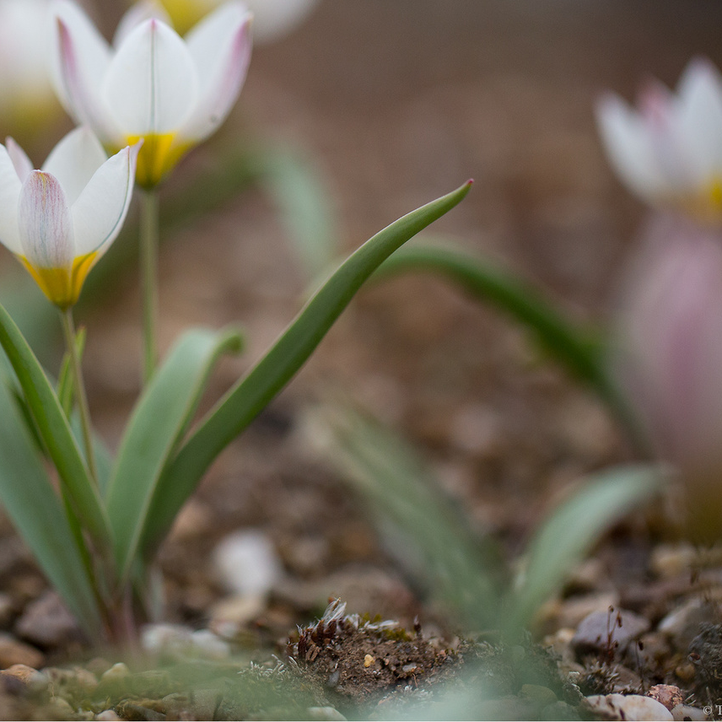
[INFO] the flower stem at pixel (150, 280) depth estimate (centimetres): 25.0
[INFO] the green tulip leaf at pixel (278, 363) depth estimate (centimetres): 22.9
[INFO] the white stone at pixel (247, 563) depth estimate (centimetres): 31.2
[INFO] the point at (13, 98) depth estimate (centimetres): 39.3
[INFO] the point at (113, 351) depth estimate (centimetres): 45.5
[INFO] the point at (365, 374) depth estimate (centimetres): 43.4
